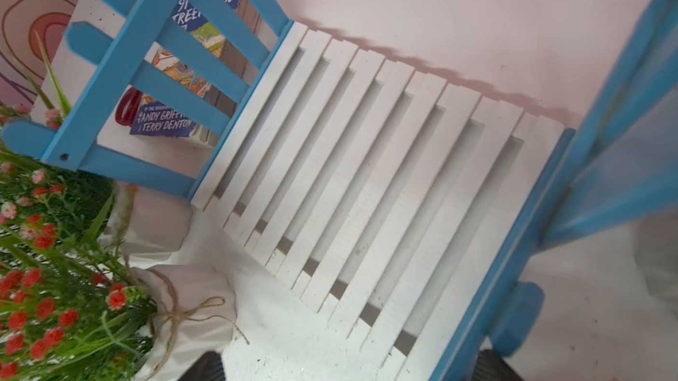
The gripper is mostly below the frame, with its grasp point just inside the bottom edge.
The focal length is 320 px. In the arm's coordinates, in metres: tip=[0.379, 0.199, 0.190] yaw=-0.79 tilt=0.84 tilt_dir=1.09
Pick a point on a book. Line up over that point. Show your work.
Book: at (159, 120)
Where the gripper would land: (423, 328)
Gap right in the image ≈ -0.282 m
Gap up in the image ≈ 0.200 m
Image right, in the arm's axes = (cos(yaw), sin(yaw)) = (cos(-0.79), sin(-0.79)) = (0.704, -0.710)
Image up, in the arm's axes = (-sin(yaw), cos(yaw)) = (0.710, 0.704)
Move = gap right × image right + gap up × image up = -0.282 × (0.704, -0.710) + 0.200 × (0.710, 0.704) = (-0.057, 0.341) m
New position = tip + move = (0.379, 0.199) + (-0.057, 0.341) = (0.322, 0.540) m
Length of the move = √((-0.057)² + 0.341²) = 0.346 m
Already lined up (within 0.02 m)? 0.346 ≥ 0.02, so no
